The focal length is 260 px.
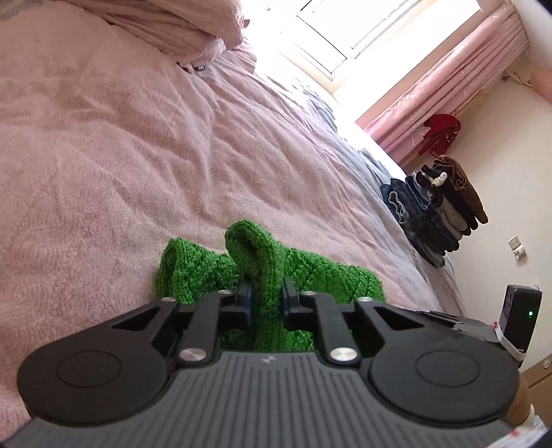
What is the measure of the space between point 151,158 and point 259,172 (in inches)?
6.47

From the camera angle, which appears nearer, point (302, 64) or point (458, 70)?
point (458, 70)

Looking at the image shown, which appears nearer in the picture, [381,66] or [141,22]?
[141,22]

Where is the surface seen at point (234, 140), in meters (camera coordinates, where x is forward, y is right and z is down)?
(0.375, -0.051, -0.118)

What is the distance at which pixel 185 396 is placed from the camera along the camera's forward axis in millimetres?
44

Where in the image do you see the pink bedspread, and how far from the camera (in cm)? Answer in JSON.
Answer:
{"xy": [120, 155], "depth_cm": 20.8}

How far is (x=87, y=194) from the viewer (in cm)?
14.9

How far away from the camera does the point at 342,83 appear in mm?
2306

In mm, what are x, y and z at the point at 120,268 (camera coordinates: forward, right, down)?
(144, -95, 32)

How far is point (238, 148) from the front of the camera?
14.57 inches

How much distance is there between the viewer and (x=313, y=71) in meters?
2.259

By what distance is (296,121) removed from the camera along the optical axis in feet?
2.159

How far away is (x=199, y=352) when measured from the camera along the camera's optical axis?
61mm

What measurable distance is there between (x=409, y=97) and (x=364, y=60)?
80.9 cm

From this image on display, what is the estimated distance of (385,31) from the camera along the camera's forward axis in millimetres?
1879

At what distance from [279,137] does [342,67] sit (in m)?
2.346

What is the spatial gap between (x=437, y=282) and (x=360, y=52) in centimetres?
236.7

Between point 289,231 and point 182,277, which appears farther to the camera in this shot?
point 289,231

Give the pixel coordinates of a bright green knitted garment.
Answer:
(262,265)
